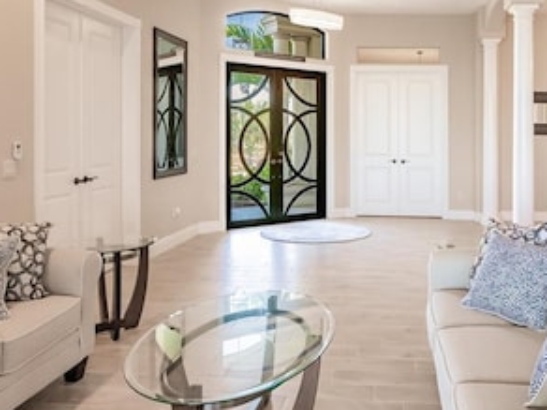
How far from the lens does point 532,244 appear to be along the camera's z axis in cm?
249

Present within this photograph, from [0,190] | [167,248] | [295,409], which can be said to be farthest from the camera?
[167,248]

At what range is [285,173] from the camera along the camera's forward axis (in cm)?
808

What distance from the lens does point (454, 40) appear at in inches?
310

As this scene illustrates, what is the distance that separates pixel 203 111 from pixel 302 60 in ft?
5.81

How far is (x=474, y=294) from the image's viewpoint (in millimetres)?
2468

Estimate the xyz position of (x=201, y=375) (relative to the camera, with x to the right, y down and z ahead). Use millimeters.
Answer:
(-243, 604, 2113)

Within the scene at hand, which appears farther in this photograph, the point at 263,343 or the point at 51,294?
the point at 51,294

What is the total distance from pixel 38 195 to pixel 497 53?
6275 millimetres

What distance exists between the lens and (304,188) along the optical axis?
8.26 m

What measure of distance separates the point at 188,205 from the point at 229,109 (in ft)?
5.00

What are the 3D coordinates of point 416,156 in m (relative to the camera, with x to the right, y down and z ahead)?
(2.27, -0.78, 8.26)

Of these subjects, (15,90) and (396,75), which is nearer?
(15,90)

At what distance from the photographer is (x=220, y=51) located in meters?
7.16

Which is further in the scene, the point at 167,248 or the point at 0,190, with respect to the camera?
the point at 167,248

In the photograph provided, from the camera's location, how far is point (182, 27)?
6376mm

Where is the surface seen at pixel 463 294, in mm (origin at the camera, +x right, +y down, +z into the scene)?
(978, 453, 2724)

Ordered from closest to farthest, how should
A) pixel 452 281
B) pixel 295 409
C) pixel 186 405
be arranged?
pixel 186 405 → pixel 295 409 → pixel 452 281

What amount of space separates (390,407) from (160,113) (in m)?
4.15

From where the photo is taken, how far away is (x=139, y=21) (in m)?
5.30

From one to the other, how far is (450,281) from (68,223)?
10.4ft

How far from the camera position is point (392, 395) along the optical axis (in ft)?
9.08

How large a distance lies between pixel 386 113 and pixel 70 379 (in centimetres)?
629
